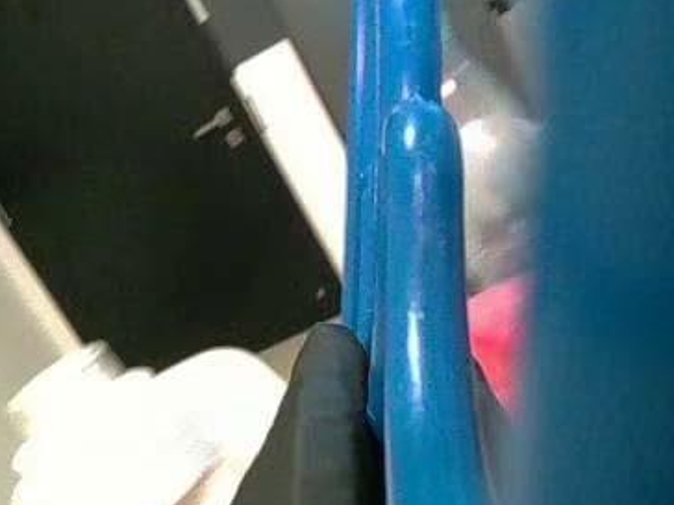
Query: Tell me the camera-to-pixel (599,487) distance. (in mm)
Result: around 55 mm
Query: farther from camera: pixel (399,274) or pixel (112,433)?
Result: pixel (112,433)
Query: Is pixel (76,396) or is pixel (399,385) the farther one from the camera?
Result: pixel (76,396)
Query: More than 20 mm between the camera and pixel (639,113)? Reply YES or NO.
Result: YES
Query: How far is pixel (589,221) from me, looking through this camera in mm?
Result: around 56 mm
